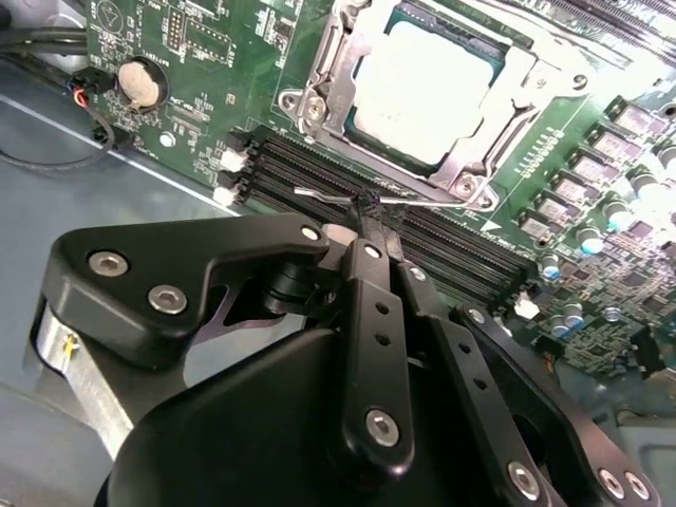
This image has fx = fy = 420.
The scene depth at the cpu cover @ (496, 133) is 16 centimetres.
Measured point to point, the thin silver cpu locking lever @ (317, 193) and the spot at (26, 416) are 13 centimetres apart.
The camera sees the thin silver cpu locking lever @ (317, 193) at a depth of 20 centimetres.
From the viewpoint of this photo, the spot at (492, 91) is 15 centimetres away.
The spot at (415, 37) is at a depth of 14 centimetres.
Relative to the camera, the spot at (26, 416) sits at a depth of 12 centimetres.
The vector from the spot at (642, 337) to the cpu cover @ (496, 133) has a length of 12 centimetres.
